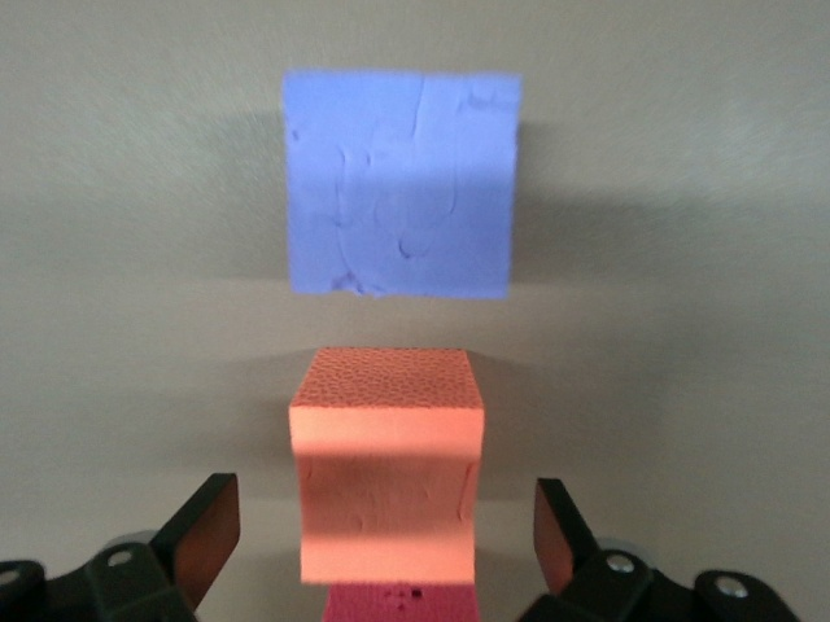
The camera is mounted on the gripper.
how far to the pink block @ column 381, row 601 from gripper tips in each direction Looks like 4mm to the left, 54mm down and 29mm forward.
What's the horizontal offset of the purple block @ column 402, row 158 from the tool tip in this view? Maybe 6mm to the right.
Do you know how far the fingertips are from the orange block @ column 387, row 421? My estimate: 35mm.
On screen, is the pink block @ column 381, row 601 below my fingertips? Yes.
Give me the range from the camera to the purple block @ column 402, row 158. I'd estimate 135mm.
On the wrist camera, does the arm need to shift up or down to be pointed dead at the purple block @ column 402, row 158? Direction: up.
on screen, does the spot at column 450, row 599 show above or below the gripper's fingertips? The spot at column 450, row 599 appears below the gripper's fingertips in the picture.
